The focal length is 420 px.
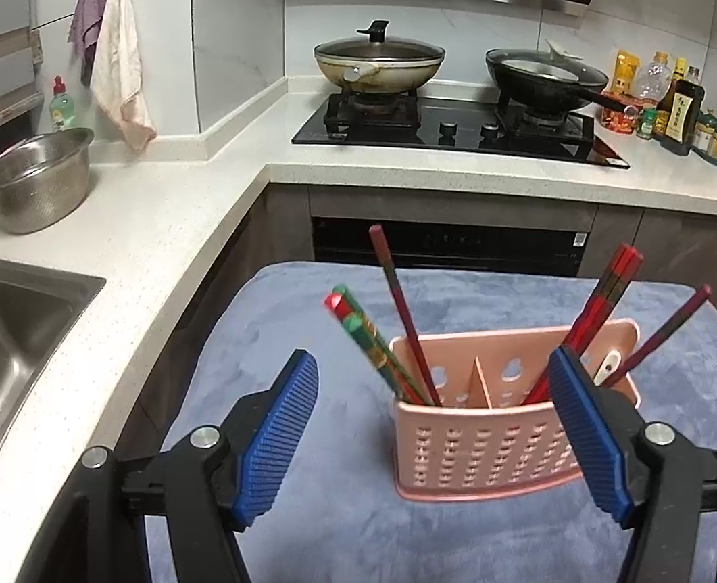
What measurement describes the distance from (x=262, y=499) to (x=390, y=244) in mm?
793

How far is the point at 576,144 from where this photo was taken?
84.3 cm

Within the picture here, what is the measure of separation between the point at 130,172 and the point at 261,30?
522mm

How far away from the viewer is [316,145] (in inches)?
32.23

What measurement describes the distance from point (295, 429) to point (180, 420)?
358 millimetres

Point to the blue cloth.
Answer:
[417, 567]

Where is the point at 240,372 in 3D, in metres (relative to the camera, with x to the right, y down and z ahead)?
(-0.132, 0.091, 0.442)

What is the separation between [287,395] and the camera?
101mm

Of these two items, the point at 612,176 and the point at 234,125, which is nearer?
the point at 612,176

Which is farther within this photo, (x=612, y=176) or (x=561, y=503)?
(x=612, y=176)

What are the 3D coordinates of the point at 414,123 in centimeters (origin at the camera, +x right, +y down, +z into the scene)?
(12.4, -39.0, 90.6)

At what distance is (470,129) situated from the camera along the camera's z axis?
0.901 m

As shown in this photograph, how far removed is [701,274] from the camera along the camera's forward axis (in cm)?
80.4

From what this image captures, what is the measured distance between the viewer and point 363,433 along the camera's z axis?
1.247 ft

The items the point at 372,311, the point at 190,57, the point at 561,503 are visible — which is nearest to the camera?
the point at 561,503

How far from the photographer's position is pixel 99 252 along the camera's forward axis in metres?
0.529

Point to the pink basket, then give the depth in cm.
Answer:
[491,446], 25.7 cm

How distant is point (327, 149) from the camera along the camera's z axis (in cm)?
79.9

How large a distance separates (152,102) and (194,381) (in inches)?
22.81
